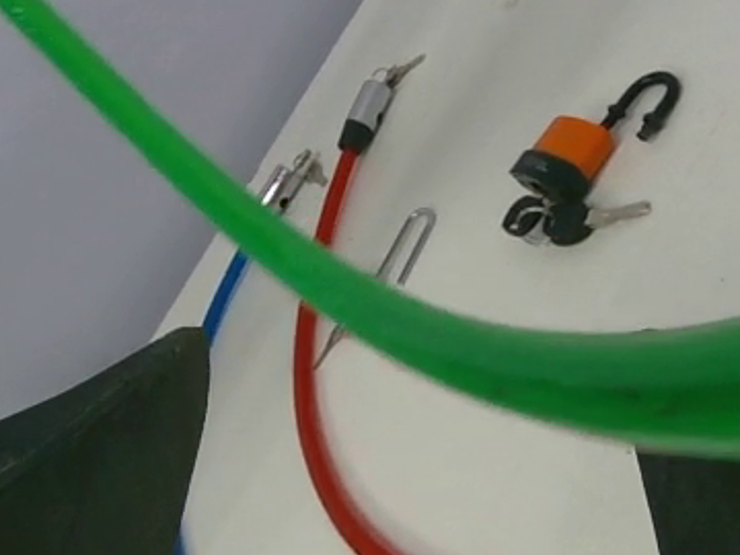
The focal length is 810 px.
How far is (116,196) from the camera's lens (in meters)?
0.83

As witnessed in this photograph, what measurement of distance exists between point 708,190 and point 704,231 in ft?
0.07

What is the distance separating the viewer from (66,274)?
82.8 centimetres

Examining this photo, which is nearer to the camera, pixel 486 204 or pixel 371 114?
pixel 486 204

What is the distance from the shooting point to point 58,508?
0.09m

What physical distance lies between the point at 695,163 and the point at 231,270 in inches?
17.12

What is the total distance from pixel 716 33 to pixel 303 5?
55.5cm

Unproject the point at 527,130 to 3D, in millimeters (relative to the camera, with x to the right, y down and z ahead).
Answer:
(94, -88, 476)

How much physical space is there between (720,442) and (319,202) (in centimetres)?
57.0

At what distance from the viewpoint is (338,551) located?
42.7 centimetres

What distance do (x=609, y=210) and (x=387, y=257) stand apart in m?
0.18

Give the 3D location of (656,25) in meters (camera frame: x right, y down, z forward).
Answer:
(0.157, -0.138, 0.428)

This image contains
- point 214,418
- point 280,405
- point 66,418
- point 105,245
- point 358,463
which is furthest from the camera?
point 105,245

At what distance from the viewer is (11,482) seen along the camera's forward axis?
0.08 m

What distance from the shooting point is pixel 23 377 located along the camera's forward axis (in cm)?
83.7

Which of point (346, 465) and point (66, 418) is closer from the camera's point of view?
point (66, 418)

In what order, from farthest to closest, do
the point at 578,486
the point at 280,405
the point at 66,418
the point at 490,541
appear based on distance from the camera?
the point at 280,405, the point at 490,541, the point at 578,486, the point at 66,418

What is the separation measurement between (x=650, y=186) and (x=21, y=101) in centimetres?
61.8

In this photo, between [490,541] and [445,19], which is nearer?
[490,541]

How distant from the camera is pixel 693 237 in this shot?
1.117ft

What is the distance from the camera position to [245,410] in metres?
0.58

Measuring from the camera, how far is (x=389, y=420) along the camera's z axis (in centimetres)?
44.8

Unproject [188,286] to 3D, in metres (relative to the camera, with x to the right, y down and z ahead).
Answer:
(-0.177, 0.009, 0.799)
